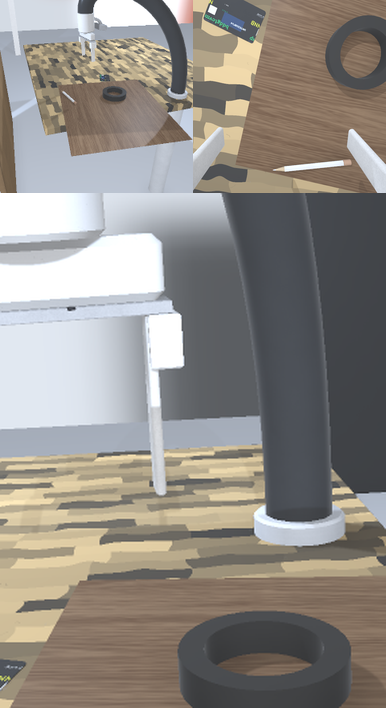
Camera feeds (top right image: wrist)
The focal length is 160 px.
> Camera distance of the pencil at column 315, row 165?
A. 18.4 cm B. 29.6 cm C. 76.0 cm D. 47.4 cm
B.
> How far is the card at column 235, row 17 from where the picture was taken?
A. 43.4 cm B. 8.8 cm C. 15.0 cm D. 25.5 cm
D.
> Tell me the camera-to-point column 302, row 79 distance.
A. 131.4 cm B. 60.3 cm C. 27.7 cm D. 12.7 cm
C.
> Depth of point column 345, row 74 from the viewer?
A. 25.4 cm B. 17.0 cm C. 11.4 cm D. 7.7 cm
A.
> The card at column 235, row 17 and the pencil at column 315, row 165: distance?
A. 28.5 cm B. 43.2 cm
A.
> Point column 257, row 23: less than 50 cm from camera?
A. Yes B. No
A.
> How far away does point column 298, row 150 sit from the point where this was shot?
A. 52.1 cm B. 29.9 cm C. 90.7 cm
B.
